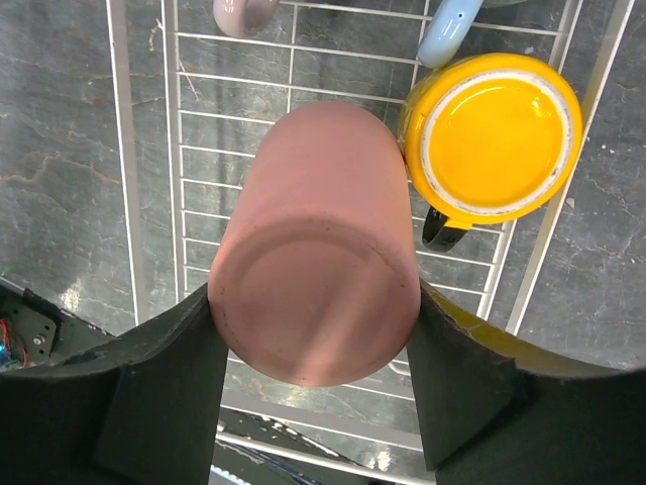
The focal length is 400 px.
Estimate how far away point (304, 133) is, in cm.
15.5
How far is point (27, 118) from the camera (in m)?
0.368
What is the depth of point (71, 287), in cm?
43.5
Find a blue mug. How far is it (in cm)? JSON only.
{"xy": [454, 17], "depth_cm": 18.3}
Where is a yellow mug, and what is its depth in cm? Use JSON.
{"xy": [492, 125], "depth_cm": 18.6}
